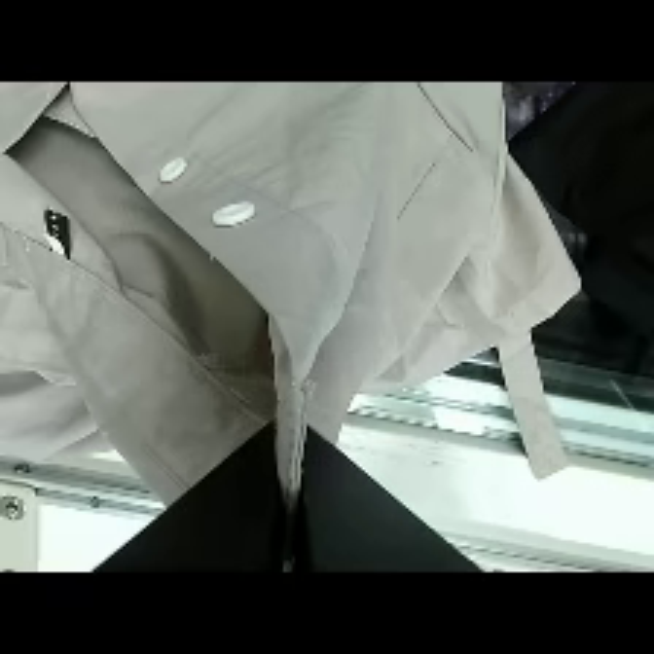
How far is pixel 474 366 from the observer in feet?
1.407

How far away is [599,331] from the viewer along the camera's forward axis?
41.6 centimetres

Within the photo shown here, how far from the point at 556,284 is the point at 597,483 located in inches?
6.11

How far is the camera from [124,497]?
48.7 centimetres

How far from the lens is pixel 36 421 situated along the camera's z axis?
17.48 inches

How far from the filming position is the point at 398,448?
1.500 feet

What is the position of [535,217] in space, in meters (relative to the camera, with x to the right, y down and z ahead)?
(0.141, -0.082, 0.375)

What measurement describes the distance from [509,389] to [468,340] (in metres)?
0.050

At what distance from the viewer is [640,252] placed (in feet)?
1.264

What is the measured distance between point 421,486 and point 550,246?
18.4 cm

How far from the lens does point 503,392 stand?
436mm

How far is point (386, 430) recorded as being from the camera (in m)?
0.452

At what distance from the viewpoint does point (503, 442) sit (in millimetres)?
451

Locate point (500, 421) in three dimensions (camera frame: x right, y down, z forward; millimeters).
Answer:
(144, 39, 444)

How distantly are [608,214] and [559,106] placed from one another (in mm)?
69

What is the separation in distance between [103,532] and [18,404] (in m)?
0.126

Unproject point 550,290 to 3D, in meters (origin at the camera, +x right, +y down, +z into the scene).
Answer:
(0.157, -0.043, 0.393)

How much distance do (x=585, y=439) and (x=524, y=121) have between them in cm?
21.2

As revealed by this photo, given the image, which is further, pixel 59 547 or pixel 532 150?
pixel 59 547
